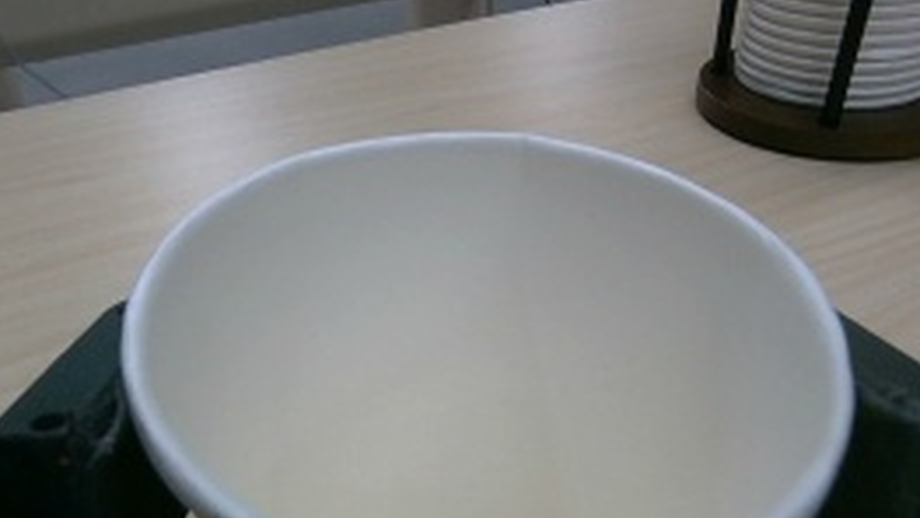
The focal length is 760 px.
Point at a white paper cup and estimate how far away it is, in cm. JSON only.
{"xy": [487, 372], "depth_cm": 10.4}
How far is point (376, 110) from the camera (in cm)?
35.7
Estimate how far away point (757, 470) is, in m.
0.073
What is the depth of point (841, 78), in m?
0.272
